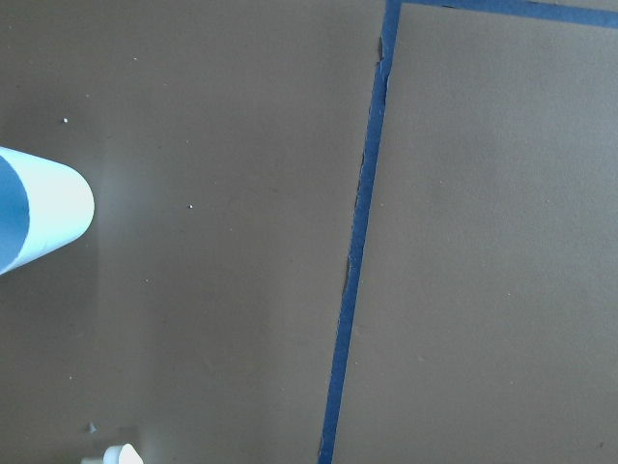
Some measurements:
Query: What's the camera's distance to pixel (589, 346)? Measure in inches.
Result: 12 inches
Query: What depth does the camera see pixel (479, 326) at? Measure in inches.
Result: 12 inches
Query: distance pixel (92, 371) and pixel (429, 144)
Measure in inches.
Result: 12 inches
Query: How far is pixel (273, 336) from me, looking through this camera? Measure in inches.
Result: 13 inches
Query: does pixel (349, 106) exceed 9 inches in distance from the camera
Result: yep
Query: Tell me the distance between the camera and pixel (454, 188). Measure in inches.
Result: 12 inches
Query: Distance of pixel (92, 371) from the lens? Measure in inches.
Result: 13 inches
Query: Based on this photo, what's the distance between pixel (479, 326) and pixel (349, 106)? Measure in inches.
Result: 7 inches
